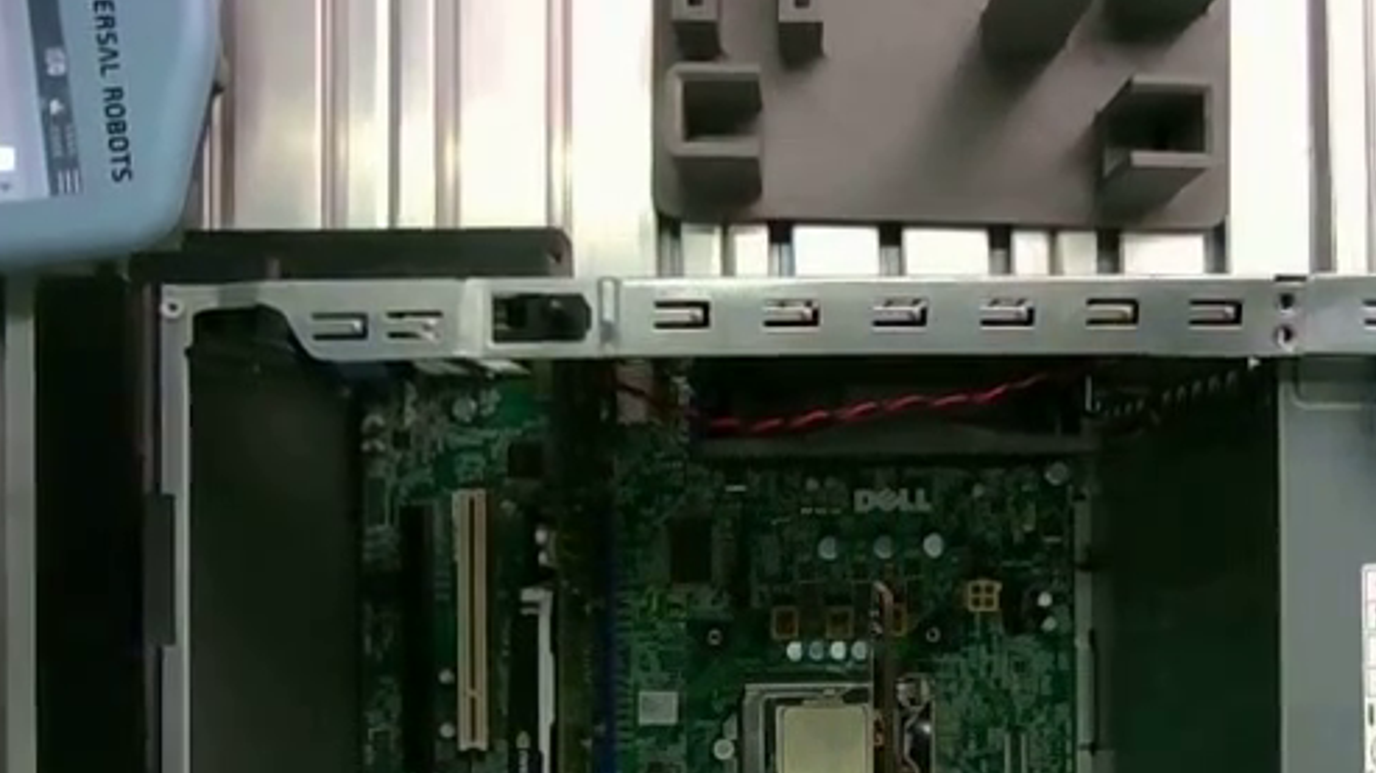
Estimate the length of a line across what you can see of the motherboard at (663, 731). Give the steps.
True size ≈ 24.3 cm
Opposite edges: (365, 734), (1077, 729)
Apparent size = sqrt((1077 - 365)^2 + (734 - 729)^2) = 712 px
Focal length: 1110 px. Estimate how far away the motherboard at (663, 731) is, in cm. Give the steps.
Distance = focal length * true size / apparent size = 1110 * 24.3 / 712 = 37.9 cm
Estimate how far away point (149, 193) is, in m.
0.352
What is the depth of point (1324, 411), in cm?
24.3
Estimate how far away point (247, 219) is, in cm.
38.7
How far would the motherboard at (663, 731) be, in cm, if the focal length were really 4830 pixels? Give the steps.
Distance = focal length * true size / apparent size = 4830 * 24.3 / 712 = 164.8 cm
